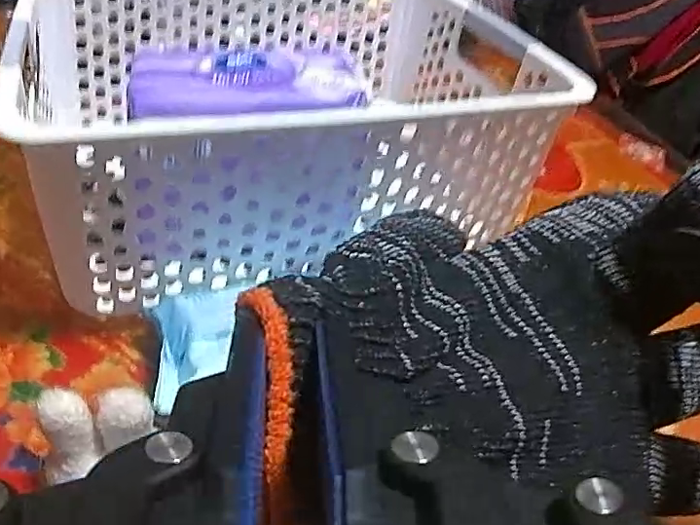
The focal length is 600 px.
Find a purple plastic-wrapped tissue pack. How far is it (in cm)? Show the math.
Position in the image: (245, 79)
Endpoints: (127, 84), (361, 76)
Apparent size = √((361 − 127)² + (84 − 76)²) = 234 px
Physical size ≈ 11.9 cm
Distance = focal length × physical size / apparent size = 600 × 11.9 / 234 = 30.5 cm
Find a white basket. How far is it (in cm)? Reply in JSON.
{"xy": [154, 206], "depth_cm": 24.6}
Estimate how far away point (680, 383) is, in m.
0.139
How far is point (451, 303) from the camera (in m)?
0.141
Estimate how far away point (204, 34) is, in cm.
42.0
